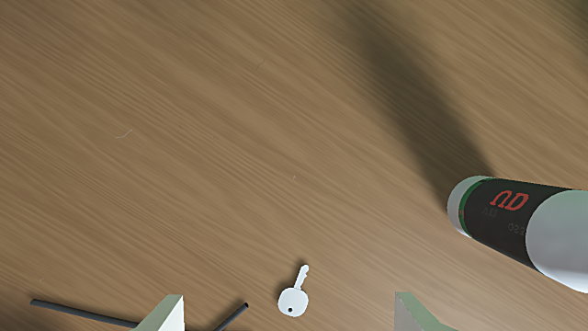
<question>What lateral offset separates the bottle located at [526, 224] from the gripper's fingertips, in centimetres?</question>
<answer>13.8 right</answer>
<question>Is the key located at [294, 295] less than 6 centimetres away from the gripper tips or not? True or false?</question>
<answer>False.</answer>
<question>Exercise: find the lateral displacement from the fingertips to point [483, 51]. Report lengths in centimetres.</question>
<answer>16.3 right</answer>
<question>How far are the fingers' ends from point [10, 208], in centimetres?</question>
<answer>26.5</answer>
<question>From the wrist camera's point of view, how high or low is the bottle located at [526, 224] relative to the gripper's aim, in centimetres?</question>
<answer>2.7 up</answer>
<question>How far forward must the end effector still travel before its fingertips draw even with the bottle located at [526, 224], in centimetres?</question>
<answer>3.9</answer>
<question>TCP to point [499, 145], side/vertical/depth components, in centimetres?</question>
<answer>18.1 right, 7.2 up, 11.4 forward</answer>
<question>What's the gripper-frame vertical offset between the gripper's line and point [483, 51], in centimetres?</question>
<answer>15.1 up</answer>
